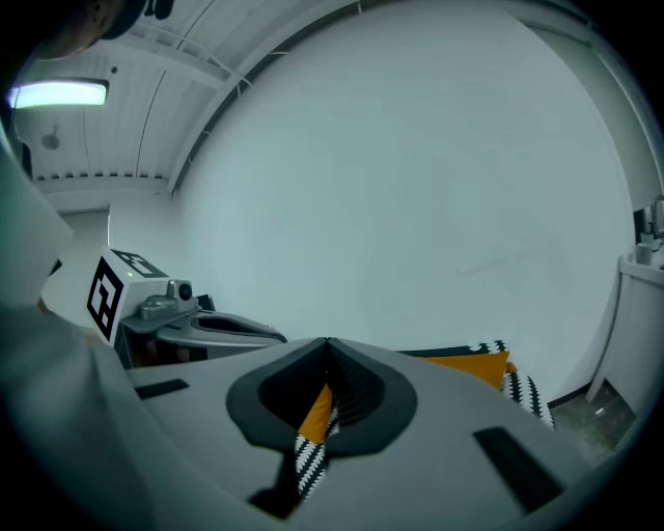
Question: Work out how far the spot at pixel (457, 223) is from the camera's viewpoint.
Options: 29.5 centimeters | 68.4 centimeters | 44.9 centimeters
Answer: 44.9 centimeters

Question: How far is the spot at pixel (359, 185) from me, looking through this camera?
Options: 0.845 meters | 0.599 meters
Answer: 0.599 meters

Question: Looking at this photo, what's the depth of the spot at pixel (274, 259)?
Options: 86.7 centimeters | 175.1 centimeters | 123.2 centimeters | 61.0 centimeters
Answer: 86.7 centimeters

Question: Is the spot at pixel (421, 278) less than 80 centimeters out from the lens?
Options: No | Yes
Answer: Yes

